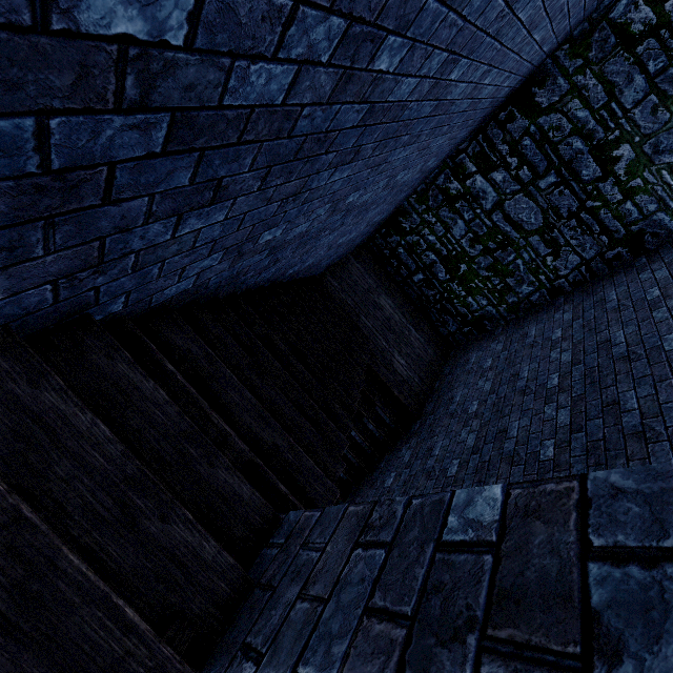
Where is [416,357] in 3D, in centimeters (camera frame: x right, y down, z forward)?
(207, 53, 865)

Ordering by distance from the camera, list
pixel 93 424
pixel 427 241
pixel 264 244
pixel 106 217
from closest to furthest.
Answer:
pixel 106 217
pixel 93 424
pixel 264 244
pixel 427 241

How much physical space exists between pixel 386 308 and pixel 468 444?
13.7ft

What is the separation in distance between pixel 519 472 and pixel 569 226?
5369mm

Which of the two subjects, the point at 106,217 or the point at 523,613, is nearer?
the point at 523,613

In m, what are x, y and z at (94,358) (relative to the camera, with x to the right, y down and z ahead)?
(-1.20, 0.11, 1.67)

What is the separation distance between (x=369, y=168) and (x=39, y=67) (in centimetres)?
306

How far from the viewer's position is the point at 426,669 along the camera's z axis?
2.27ft

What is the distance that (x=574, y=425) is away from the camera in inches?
171

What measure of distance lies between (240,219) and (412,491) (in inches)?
205

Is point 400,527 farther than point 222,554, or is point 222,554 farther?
point 222,554

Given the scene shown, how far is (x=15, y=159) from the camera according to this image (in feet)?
2.82

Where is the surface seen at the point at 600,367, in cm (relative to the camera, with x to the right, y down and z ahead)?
(382, 45, 486)

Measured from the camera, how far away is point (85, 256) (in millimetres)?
1367

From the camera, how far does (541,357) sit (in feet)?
20.3

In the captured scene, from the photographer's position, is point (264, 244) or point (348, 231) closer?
point (264, 244)

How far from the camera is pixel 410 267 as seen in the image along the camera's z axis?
9.19 metres

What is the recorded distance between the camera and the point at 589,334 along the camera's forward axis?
569 centimetres

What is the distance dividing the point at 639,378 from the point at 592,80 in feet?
16.9

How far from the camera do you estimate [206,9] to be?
35.4 inches

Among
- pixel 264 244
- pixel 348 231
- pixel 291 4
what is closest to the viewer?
pixel 291 4

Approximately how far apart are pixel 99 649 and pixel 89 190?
4.70 feet

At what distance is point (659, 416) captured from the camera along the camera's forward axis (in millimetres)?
3619
